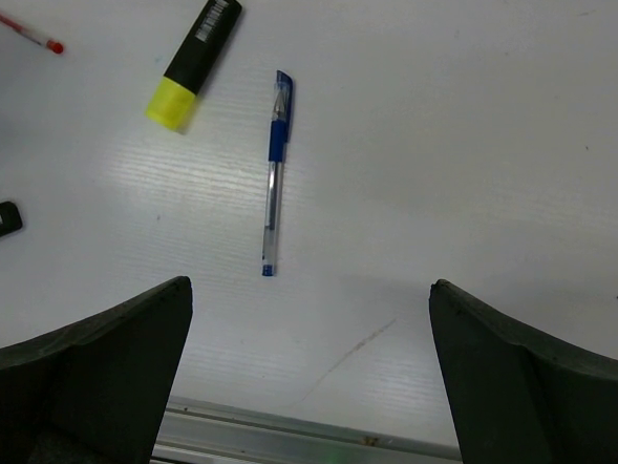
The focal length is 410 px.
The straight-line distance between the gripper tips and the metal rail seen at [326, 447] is 8.9 inches.
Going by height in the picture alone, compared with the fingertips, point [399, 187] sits higher.
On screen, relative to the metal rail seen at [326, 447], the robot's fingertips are higher.
